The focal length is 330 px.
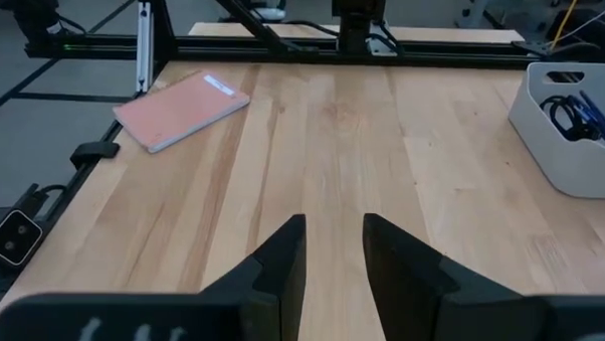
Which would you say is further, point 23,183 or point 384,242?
point 23,183

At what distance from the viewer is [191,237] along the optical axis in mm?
344

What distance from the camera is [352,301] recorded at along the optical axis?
0.979 feet

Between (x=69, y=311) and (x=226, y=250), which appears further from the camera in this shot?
(x=226, y=250)

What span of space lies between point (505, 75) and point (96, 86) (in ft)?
7.442

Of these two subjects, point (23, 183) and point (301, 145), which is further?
point (23, 183)

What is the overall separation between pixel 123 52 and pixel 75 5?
3.204 metres

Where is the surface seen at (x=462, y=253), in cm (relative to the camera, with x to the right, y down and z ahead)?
(16.5, 8.6, 33.3)

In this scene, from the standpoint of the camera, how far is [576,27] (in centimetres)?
238.0

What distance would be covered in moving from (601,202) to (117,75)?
2468mm

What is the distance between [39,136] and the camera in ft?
5.623

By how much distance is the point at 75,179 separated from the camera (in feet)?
1.315

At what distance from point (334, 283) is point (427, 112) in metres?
0.320

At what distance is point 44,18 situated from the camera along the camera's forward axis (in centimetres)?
57.9

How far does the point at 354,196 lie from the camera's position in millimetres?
385

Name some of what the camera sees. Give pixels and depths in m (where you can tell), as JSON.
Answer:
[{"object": "black cable", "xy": [560, 113]}, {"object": "purple-blue cable", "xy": [593, 121]}, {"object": "bin", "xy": [561, 160], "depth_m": 0.377}]

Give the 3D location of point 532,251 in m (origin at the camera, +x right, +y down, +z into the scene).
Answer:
(0.238, 0.084, 0.334)

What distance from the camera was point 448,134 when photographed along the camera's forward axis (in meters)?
0.466
